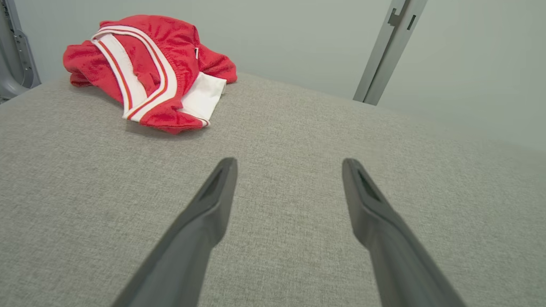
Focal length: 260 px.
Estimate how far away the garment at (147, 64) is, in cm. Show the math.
Real size ≈ 16.5 cm
Opposite edges: (95, 33), (214, 105)
Apparent size = √((214 − 95)² + (105 − 33)²) = 139 px
Distance = focal length × real size ÷ apparent size = 260 × 16.5 ÷ 139 = 30.9 cm
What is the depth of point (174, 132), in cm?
25.7
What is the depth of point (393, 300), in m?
0.062
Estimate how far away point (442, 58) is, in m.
0.678
